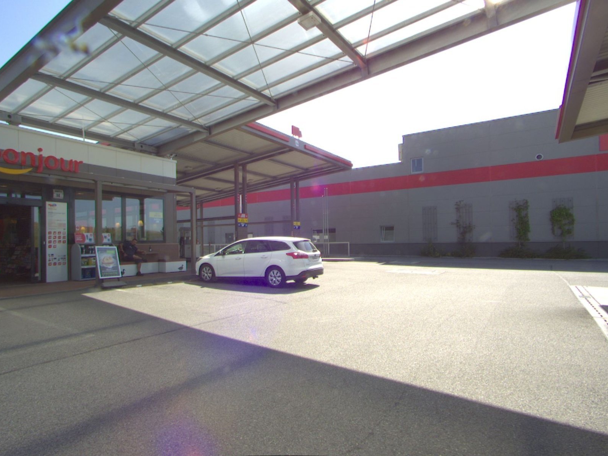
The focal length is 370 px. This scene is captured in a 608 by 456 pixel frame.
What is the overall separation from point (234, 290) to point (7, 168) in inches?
248

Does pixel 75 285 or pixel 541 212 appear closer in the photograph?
pixel 75 285

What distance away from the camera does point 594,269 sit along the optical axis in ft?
58.6

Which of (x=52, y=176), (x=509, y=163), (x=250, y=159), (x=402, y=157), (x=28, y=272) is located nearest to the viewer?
(x=52, y=176)

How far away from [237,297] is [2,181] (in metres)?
7.28

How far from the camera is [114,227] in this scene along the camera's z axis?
56.9 feet

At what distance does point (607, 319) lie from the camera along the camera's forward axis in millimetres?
7286

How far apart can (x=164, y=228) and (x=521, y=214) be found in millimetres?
22761

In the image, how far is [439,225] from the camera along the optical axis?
28273mm

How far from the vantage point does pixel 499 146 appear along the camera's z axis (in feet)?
86.6

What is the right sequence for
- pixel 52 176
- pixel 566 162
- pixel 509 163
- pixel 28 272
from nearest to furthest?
pixel 52 176 < pixel 28 272 < pixel 566 162 < pixel 509 163

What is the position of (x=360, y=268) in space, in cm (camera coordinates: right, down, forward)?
(275, 193, 1853)

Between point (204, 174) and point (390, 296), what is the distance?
56.7 ft

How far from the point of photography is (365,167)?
31.3m

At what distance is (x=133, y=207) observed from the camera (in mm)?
20030

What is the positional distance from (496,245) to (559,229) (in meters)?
3.59

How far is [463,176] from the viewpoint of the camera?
27492mm

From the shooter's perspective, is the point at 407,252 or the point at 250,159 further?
the point at 407,252

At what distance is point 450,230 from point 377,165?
24.4ft

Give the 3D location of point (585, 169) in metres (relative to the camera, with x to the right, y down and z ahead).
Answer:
(17.19, -3.43, 24.02)

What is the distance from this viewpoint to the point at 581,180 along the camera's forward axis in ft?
79.1

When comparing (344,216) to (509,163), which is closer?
(509,163)

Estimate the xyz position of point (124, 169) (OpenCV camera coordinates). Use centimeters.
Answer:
(-646, -202, 1311)
